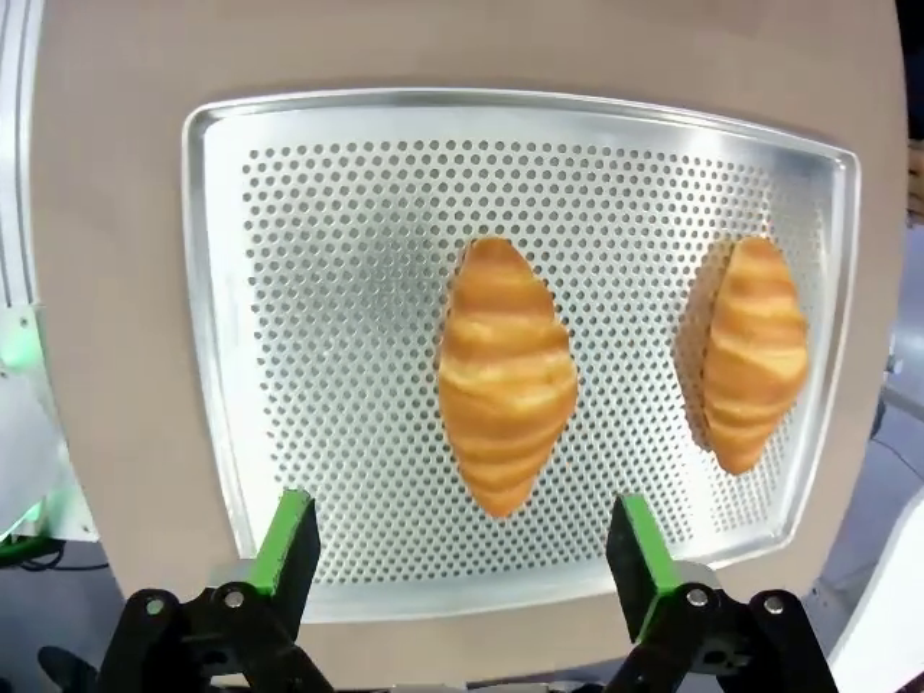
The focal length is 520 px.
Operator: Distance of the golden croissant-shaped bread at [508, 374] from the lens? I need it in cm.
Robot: 23.3 cm
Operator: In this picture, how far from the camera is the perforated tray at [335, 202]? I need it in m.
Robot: 0.244 m
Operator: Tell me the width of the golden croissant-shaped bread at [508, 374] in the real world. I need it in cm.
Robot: 6.6 cm
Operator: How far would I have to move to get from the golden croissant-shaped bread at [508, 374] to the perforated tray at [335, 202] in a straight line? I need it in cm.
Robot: 11.8 cm
